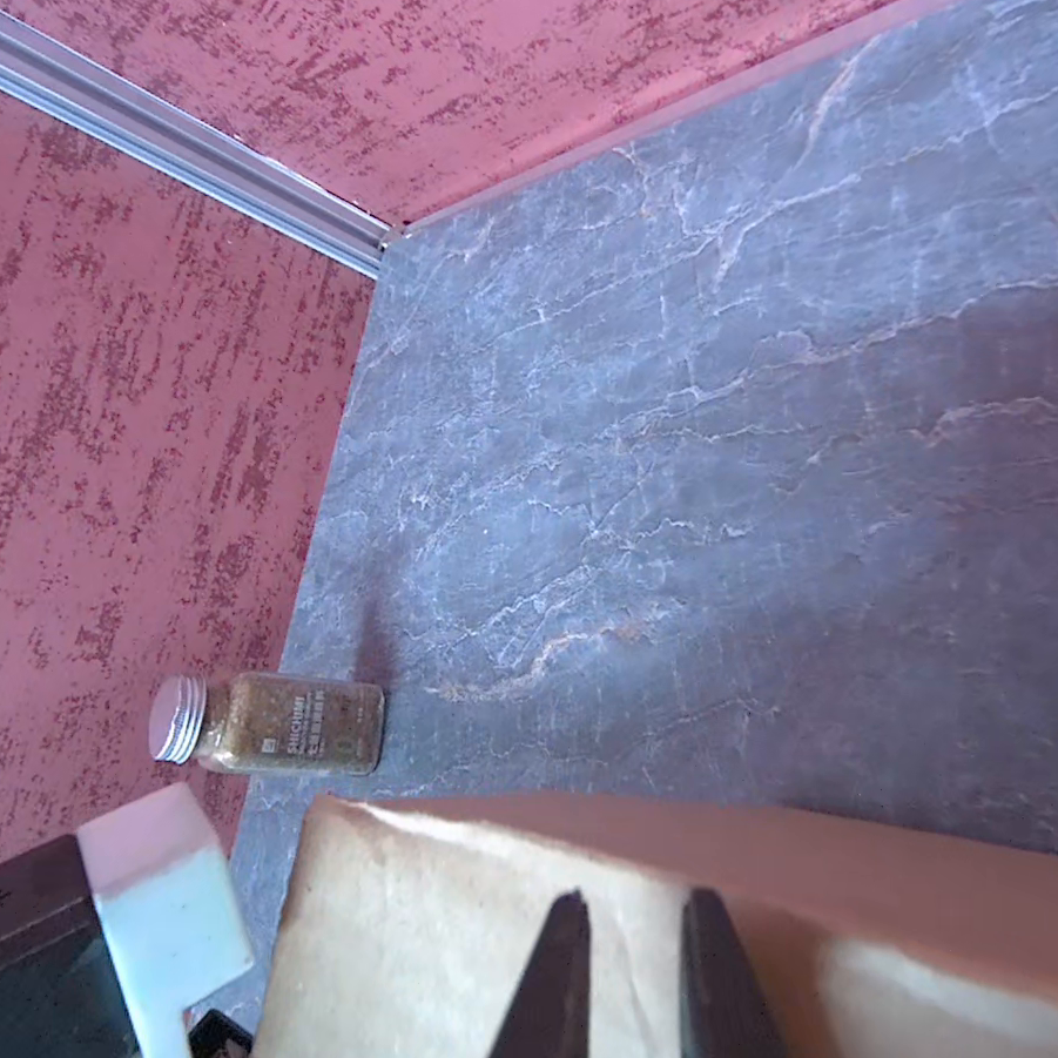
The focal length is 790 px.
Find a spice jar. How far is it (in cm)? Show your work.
Position in the image: (275, 727)
Endpoints: (151, 719), (384, 727)
Apparent span = sqrt((384 - 151)^2 + (727 - 719)^2) = 233 px
Real span: about 12.2 cm
Depth = focal length * real span / apparent span = 790 * 12.2 / 233 = 41.4 cm
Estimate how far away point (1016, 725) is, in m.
0.235
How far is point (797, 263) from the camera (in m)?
0.338
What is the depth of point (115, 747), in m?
0.583
